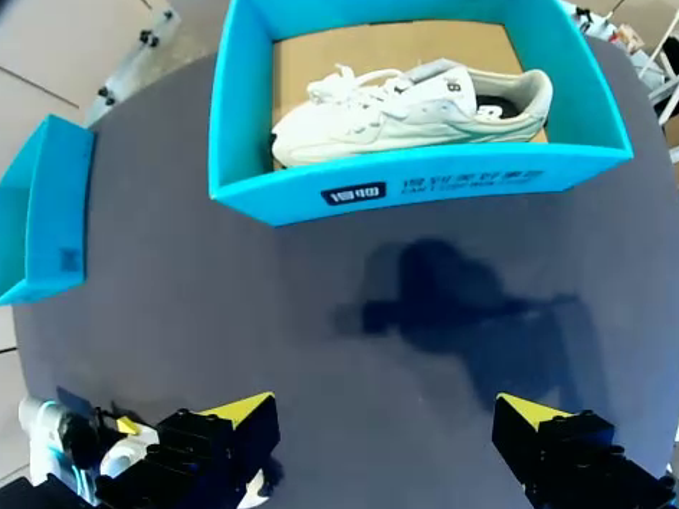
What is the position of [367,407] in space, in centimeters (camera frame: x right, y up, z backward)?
(2.9, -18.0, -32.4)

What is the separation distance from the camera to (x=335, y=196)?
26.8cm

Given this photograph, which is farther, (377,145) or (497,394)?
(497,394)

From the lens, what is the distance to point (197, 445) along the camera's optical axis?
0.06 m

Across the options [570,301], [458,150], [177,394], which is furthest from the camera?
[177,394]

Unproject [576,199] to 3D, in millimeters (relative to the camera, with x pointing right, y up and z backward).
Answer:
(299, 83, -301)

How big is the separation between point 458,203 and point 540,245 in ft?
0.38

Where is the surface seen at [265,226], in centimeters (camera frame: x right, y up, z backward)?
(-8.9, 3.5, -35.8)

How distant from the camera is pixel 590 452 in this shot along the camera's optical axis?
0.05 meters

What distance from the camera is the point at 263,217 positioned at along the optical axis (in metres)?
0.30

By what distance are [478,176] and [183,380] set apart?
0.44m

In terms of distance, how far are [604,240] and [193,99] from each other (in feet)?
2.08

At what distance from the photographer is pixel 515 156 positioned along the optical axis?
0.19m

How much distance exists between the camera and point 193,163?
0.38m

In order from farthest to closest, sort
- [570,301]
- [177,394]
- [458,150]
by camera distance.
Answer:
[177,394] > [570,301] > [458,150]

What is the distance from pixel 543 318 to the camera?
29.9 centimetres

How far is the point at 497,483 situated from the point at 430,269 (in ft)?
1.05

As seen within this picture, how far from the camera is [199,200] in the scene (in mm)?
377

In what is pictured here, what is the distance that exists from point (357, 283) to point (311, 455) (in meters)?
0.23

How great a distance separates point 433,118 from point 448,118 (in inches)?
0.48

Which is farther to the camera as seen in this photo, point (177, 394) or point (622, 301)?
point (177, 394)

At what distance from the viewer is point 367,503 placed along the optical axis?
312mm

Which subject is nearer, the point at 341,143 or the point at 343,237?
the point at 341,143
